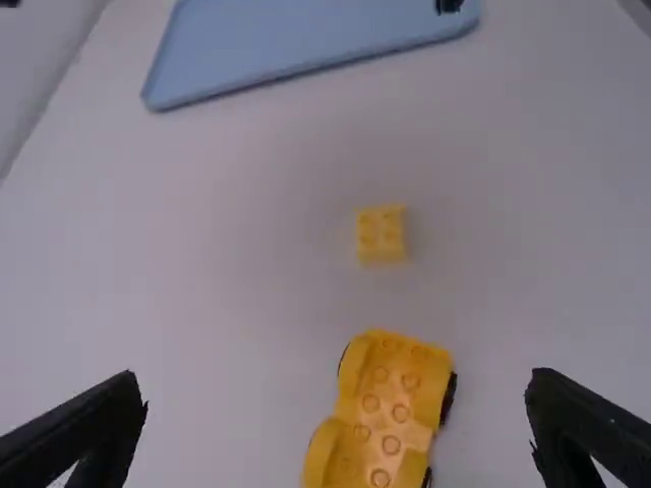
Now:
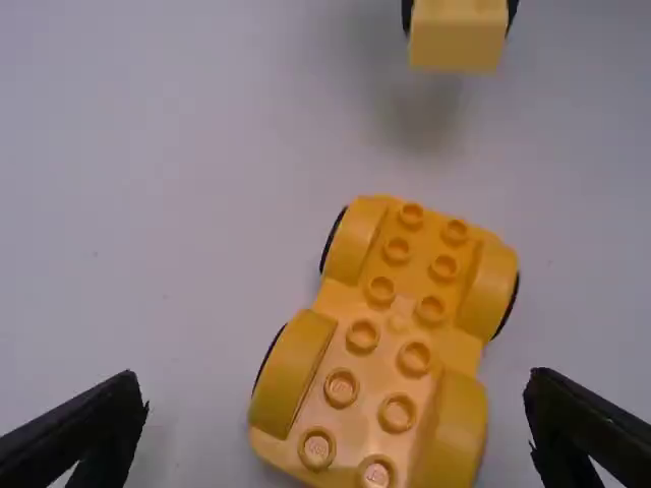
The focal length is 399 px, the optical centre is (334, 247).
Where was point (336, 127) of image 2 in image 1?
[347, 262]
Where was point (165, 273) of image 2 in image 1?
[254, 392]
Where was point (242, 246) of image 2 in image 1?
[296, 367]
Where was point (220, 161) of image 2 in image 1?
[276, 304]
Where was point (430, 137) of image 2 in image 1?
[414, 257]
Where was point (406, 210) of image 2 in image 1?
[384, 343]
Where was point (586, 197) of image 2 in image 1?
[533, 290]
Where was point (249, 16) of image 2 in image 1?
[282, 172]
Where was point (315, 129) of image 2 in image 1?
[334, 267]
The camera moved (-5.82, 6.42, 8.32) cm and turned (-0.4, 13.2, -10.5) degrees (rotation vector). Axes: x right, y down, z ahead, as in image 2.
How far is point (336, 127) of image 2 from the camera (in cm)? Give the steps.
Same point in image 1: (347, 262)
Lens distortion: small
Corrected for the turn = (347, 262) rotated by (0.4, -13.2, 10.5) degrees = (252, 253)
Disparity in y = 253 - 127 = 126 px
Pixels from centre = 253 - 247 = 6 px
Depth = (focal length * move down - pixels from centre * move ahead) / disparity = (399 * 6.42 - 6 * 8.32) / 126 = (2561.58 - 49.92) / 126 = 2511.66 / 126 = 19.9 cm
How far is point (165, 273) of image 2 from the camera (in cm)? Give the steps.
Same point in image 1: (254, 392)
Lens distortion: small
Corrected for the turn = (254, 392) rotated by (0.4, -13.2, 10.5) degrees = (125, 374)
Disparity in y = 374 - 273 = 101 px
Pixels from centre = 374 - 247 = 127 px
Depth = (focal length * move down - pixels from centre * move ahead) / disparity = (399 * 6.42 - 127 * 8.32) / 101 = (2561.58 - 1056.64) / 101 = 1504.94 / 101 = 14.9 cm
